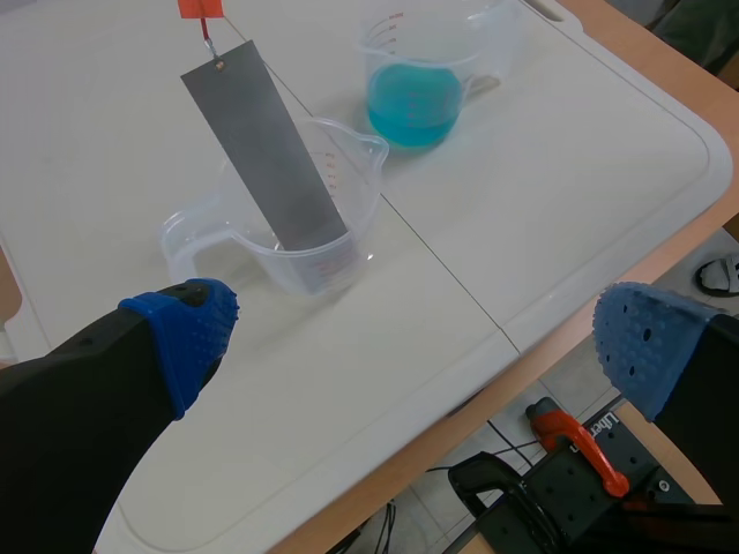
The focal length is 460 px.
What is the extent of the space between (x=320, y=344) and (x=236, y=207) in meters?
0.103

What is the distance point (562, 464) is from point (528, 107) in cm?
34.6

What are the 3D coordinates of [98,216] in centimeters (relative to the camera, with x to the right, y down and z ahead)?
(-20.7, -5.3, 34.0)

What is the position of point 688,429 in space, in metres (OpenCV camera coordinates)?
(0.060, 0.027, 0.085)

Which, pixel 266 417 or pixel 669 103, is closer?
pixel 266 417

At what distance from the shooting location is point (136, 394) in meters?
0.081

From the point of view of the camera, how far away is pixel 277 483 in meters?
0.266

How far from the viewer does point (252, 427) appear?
0.279 meters

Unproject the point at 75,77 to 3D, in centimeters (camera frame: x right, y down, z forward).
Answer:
(-26.6, -18.7, 40.1)

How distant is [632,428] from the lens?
47.7 cm

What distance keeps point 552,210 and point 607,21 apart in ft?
1.872

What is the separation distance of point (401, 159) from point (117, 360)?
0.319m

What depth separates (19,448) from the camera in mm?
61

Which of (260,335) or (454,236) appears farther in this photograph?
(454,236)

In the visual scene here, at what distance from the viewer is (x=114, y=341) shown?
0.076 m

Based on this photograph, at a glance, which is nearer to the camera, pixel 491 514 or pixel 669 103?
pixel 669 103

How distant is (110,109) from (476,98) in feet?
1.039

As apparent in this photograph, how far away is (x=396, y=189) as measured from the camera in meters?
0.354

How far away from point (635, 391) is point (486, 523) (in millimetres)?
402

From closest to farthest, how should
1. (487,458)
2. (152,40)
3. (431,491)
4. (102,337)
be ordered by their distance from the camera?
(102,337) → (152,40) → (487,458) → (431,491)

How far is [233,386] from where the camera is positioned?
0.949 feet

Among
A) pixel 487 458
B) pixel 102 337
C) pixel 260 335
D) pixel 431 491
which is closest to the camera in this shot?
pixel 102 337

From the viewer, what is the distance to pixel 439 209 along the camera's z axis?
34.7cm
